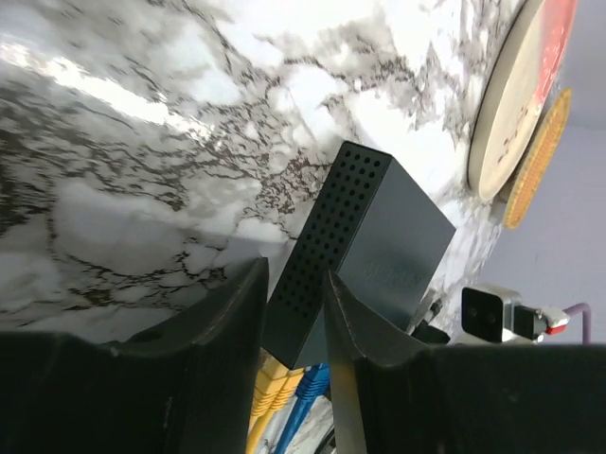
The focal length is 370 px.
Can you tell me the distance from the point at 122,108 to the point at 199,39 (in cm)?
2.7

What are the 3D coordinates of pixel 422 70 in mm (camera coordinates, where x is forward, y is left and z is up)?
(195, -62, 85)

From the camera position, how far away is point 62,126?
3.09 inches

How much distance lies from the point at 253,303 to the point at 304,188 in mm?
58

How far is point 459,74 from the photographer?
236 millimetres

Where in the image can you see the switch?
(388, 246)

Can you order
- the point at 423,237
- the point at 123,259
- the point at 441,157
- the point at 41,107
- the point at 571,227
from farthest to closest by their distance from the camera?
1. the point at 571,227
2. the point at 441,157
3. the point at 423,237
4. the point at 123,259
5. the point at 41,107

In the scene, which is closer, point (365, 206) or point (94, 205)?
point (94, 205)

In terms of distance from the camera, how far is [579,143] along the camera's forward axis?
2.253ft

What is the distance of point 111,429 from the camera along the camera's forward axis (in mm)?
43

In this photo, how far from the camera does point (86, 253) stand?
0.093 meters

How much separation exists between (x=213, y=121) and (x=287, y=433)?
189mm

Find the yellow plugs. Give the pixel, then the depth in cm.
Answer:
(270, 388), 16.7 cm

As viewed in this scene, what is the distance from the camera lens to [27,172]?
77 mm

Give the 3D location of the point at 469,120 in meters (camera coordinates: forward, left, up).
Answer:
(0.287, -0.127, 0.086)

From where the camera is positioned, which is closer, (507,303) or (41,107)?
(41,107)

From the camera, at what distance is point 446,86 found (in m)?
0.227

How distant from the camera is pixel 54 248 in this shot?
0.285 ft

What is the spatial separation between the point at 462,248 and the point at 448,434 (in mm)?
469
